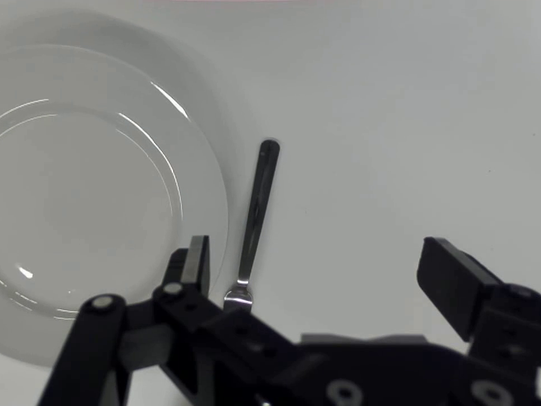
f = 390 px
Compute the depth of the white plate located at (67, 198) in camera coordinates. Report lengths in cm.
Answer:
The white plate located at (67, 198) sits about 30.0cm away.
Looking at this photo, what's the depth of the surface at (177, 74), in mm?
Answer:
The camera is 295mm from the surface at (177, 74).
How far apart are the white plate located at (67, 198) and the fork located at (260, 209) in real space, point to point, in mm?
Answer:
My estimate is 157mm.
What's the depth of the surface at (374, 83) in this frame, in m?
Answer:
The camera is 0.312m from the surface at (374, 83).
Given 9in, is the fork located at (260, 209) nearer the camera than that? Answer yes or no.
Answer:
no
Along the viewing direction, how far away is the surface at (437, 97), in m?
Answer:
Roughly 0.319m.
